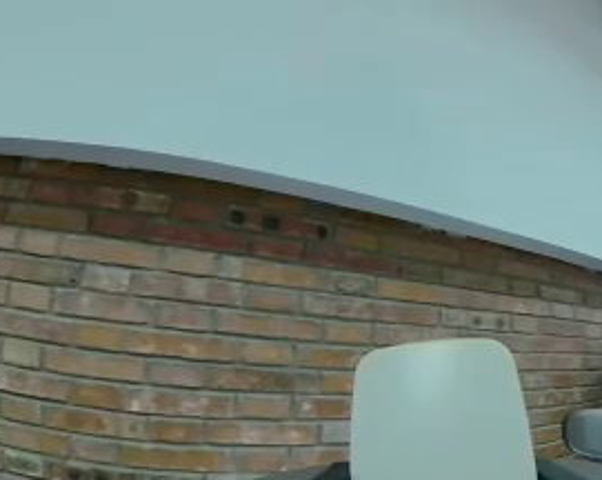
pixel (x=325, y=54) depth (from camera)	78.5 cm
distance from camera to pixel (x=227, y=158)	68.5 cm
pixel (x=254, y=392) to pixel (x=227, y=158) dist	47.1 cm
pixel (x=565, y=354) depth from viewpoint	79.4 cm
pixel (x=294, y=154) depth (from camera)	70.5 cm
